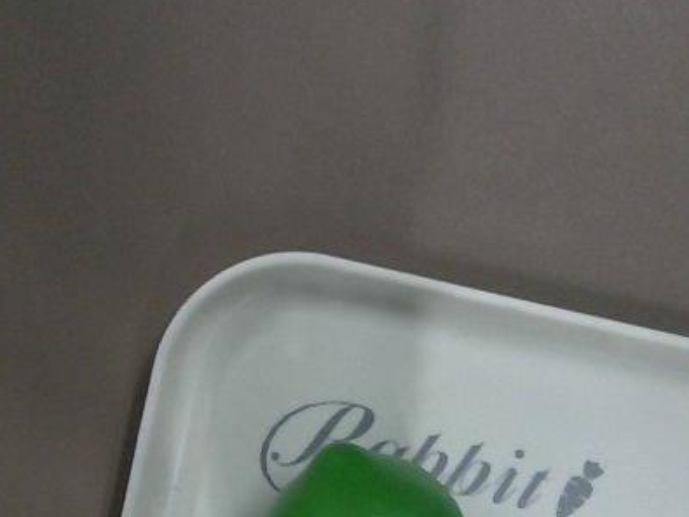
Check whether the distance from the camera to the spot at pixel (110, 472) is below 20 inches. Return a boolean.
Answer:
True
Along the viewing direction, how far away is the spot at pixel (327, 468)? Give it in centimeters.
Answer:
Around 18.2 centimeters.
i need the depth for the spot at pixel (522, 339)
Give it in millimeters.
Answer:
Depth: 209 millimeters.
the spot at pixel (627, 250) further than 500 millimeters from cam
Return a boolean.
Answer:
False
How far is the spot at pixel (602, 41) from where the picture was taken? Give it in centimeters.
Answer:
Close to 21.2 centimeters.
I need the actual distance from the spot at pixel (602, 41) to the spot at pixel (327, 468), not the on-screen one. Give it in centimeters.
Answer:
~12.8 centimeters
